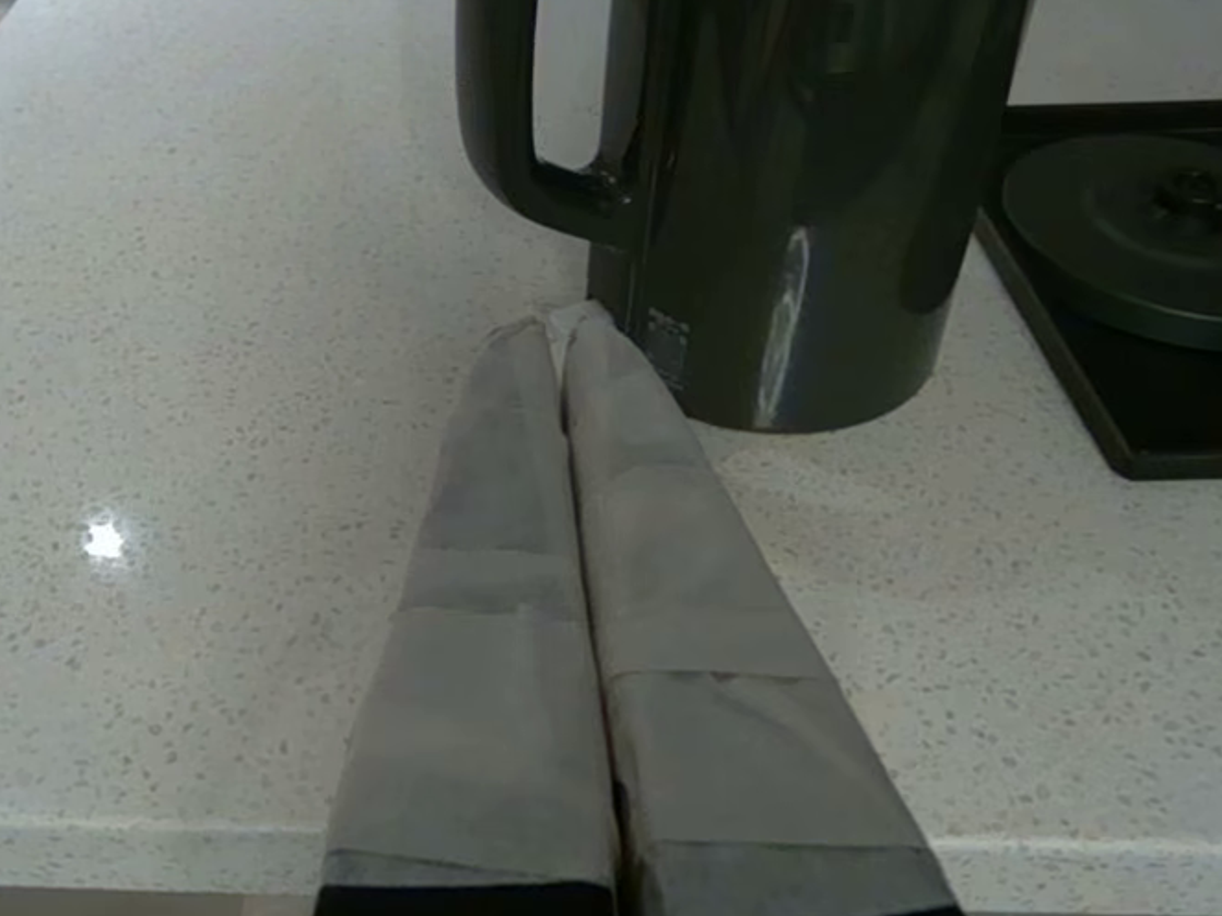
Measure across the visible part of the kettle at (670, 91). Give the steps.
Physical span ≈ 17.1 cm
Edges: (458, 91), (1009, 91)
Span in the image = 1009 − 458 = 551 px
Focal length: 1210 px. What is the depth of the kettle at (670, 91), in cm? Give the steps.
Distance = focal length × physical span / span in the image = 1210 × 17.1 / 551 = 37.6 cm
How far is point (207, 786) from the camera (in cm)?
35.3
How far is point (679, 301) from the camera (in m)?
0.431
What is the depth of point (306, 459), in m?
0.457
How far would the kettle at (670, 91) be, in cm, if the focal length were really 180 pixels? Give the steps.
Distance = focal length × physical span / span in the image = 180 × 17.1 / 551 = 5.6 cm
